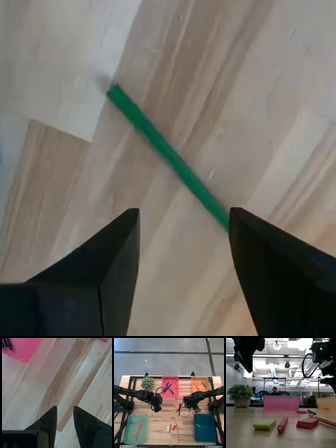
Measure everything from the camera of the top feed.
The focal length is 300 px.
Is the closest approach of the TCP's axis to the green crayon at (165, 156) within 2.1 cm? yes
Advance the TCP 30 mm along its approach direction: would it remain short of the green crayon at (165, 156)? yes
